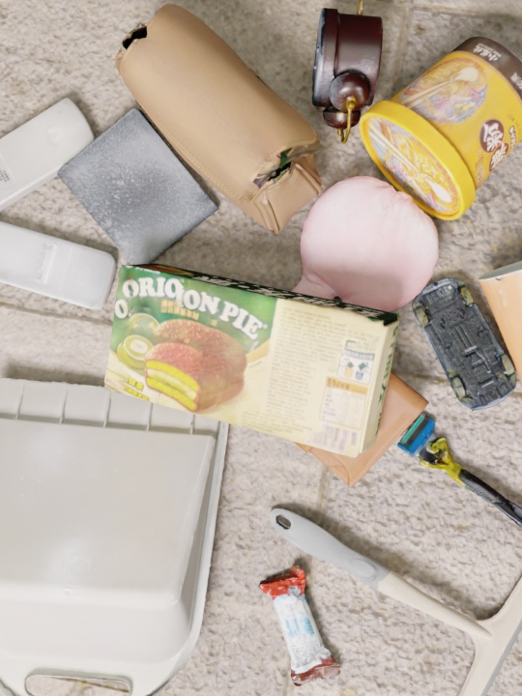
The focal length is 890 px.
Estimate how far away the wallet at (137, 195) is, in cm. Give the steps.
Opposite edges: (97, 137), (179, 241)
Physical size: about 12.2 cm
Size in the image = sqrt((179 - 97)^2 + (241 - 137)^2) = 132 px
Distance = focal length * physical size / size in the image = 890 * 12.2 / 132 = 82.3 cm
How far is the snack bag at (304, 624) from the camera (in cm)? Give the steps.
Opposite edges: (278, 571), (318, 678)
Physical size: about 10.2 cm
Size in the image = sqrt((318 - 278)^2 + (678 - 571)^2) = 114 px
Distance = focal length * physical size / size in the image = 890 * 10.2 / 114 = 79.6 cm
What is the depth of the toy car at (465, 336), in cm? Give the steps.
Opposite edges: (434, 282), (497, 403)
Physical size: about 12.1 cm
Size in the image = sqrt((497 - 434)^2 + (403 - 282)^2) = 136 px
Distance = focal length * physical size / size in the image = 890 * 12.1 / 136 = 79.2 cm
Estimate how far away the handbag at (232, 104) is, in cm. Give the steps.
Opposite edges: (132, 30), (309, 201)
Physical size: about 20.8 cm
Size in the image = sqrt((309 - 132)^2 + (201 - 30)^2) = 246 px
Distance = focal length * physical size / size in the image = 890 * 20.8 / 246 = 75.3 cm
